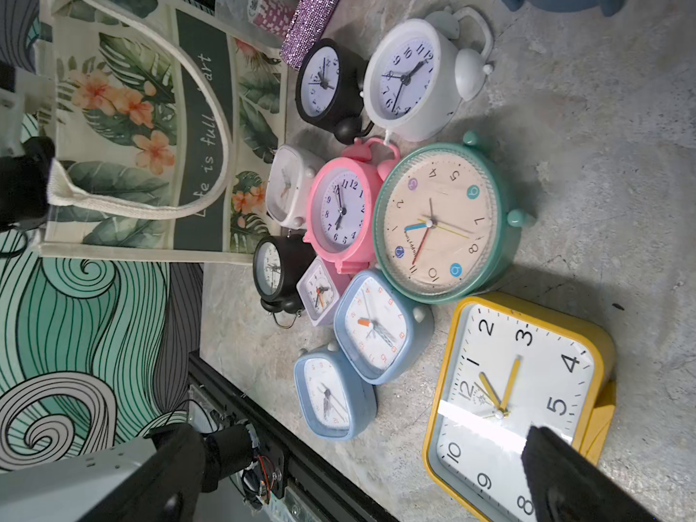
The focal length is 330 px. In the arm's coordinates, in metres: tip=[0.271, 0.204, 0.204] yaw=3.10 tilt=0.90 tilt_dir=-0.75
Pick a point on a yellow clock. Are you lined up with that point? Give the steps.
Yellow clock: pixel (528, 365)
Where the gripper would land if it went straight down: (539, 355)
Offset right in the image ≈ -0.008 m
Offset up in the image ≈ -0.008 m
Image right, in the arm's axes = (cos(yaw), sin(yaw)) = (cos(3.10), sin(3.10)) = (-0.999, 0.042)
Image up, in the arm's axes = (-sin(yaw), cos(yaw)) = (-0.042, -0.999)
Move = offset right × image right + offset up × image up = -0.008 × (-0.999, 0.042) + (-0.008) × (-0.042, -0.999) = (0.008, 0.008) m
Goal = tip + move = (0.271, 0.204) + (0.008, 0.008) = (0.279, 0.212) m
Length of the move = √(0.008² + 0.008²) = 0.011 m
Lined up (within 0.02 m)? 0.011 < 0.02, so yes
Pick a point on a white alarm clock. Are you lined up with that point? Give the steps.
White alarm clock: pixel (421, 75)
Where the gripper would land if it went straight down: (539, 355)
Offset right in the image ≈ -0.085 m
Offset up in the image ≈ 0.218 m
Image right, in the arm's axes = (cos(yaw), sin(yaw)) = (cos(3.10), sin(3.10)) = (-0.999, 0.042)
Image up, in the arm's axes = (-sin(yaw), cos(yaw)) = (-0.042, -0.999)
Move = offset right × image right + offset up × image up = -0.085 × (-0.999, 0.042) + 0.218 × (-0.042, -0.999) = (0.076, -0.221) m
Goal = tip + move = (0.271, 0.204) + (0.076, -0.221) = (0.347, -0.017) m
Length of the move = √(0.076² + (-0.221)²) = 0.234 m
Lined up (within 0.02 m)? 0.234 ≥ 0.02, so no
